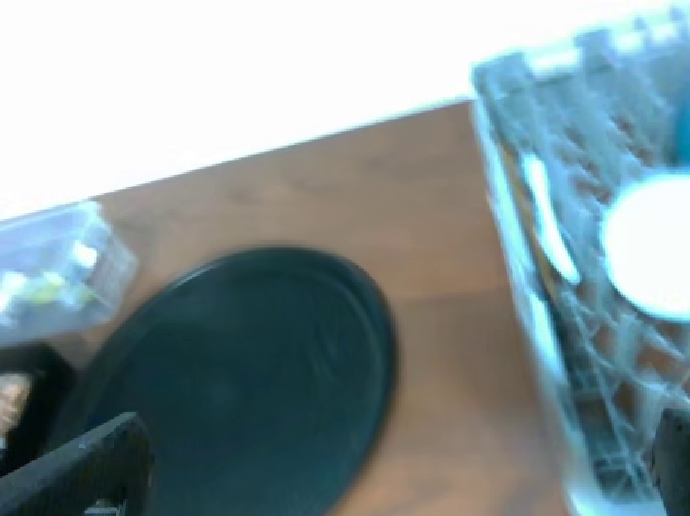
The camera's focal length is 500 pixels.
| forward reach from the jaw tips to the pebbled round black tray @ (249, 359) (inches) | 14 |
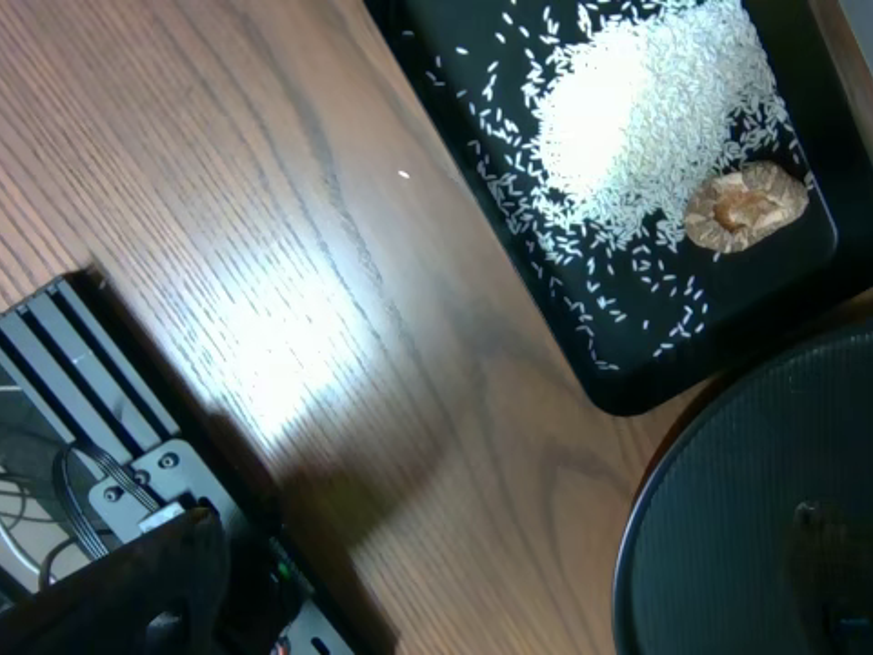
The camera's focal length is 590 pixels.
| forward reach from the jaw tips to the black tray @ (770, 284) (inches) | 10 |
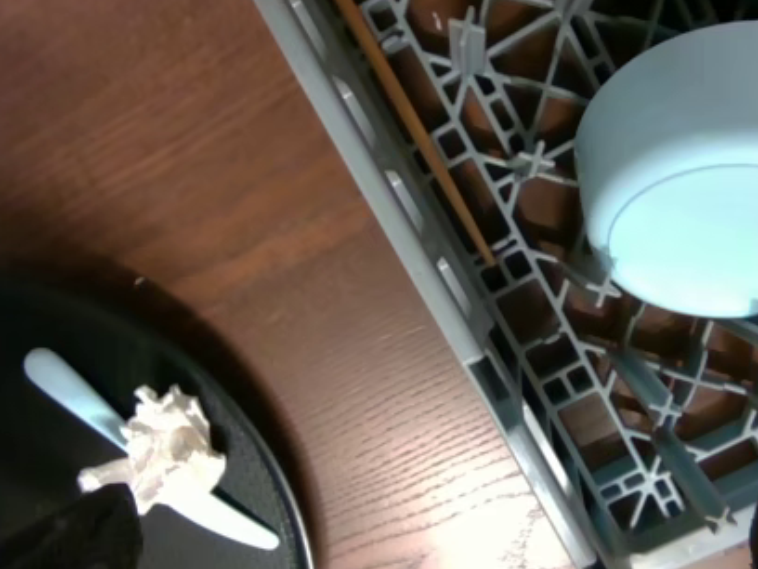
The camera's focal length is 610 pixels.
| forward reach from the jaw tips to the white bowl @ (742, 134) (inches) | 5 |
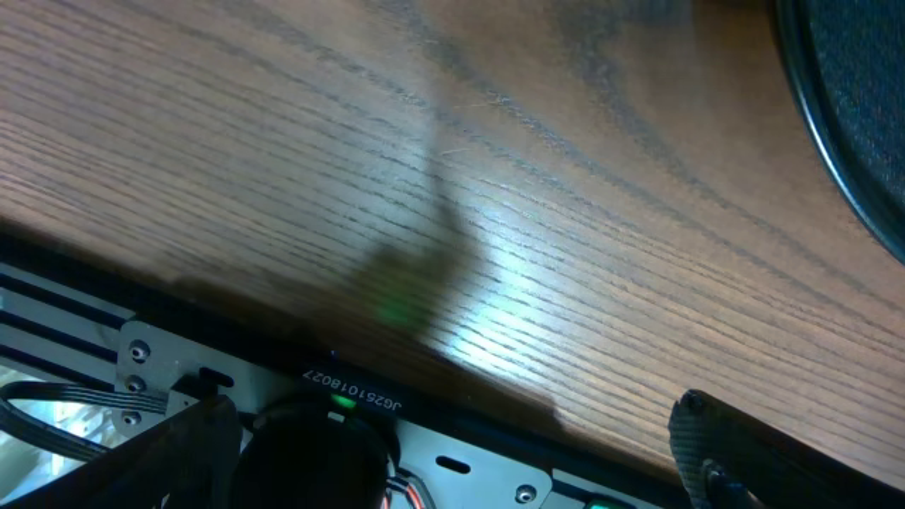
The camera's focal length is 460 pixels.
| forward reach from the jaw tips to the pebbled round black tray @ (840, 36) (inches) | 4 |
